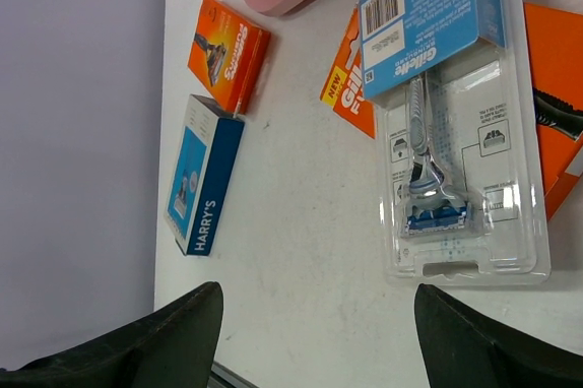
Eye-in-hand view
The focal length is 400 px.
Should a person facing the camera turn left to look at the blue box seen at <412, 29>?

yes

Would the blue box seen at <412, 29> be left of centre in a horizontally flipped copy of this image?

yes

